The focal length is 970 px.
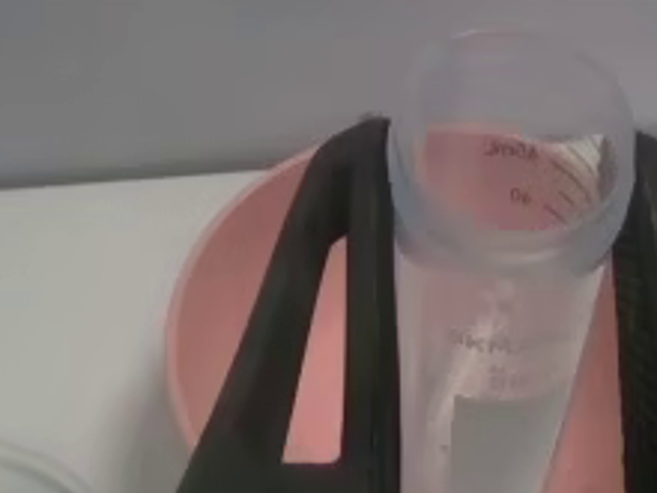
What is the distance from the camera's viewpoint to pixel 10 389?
1.102 ft

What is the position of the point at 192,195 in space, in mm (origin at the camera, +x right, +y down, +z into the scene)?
(-52, -20, 390)

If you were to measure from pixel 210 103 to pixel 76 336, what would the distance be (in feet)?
0.323

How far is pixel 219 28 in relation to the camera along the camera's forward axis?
34.6cm

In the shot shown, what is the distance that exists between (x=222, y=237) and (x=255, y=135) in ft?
0.371

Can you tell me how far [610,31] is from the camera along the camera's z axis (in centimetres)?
36.3

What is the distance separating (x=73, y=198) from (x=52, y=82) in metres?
0.051

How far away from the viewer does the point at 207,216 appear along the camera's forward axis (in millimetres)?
384

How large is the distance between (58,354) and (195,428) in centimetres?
11.6

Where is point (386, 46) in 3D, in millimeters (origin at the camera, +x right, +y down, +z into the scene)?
(22, -75, 359)

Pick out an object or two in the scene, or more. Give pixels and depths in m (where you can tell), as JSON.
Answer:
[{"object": "pink bowl", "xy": [216, 306], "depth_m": 0.281}, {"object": "empty clear tube", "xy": [503, 300]}]

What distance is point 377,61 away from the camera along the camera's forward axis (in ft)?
1.194

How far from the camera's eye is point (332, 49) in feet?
1.175

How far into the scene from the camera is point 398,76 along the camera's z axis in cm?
37.2

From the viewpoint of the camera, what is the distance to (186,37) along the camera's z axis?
1.140ft
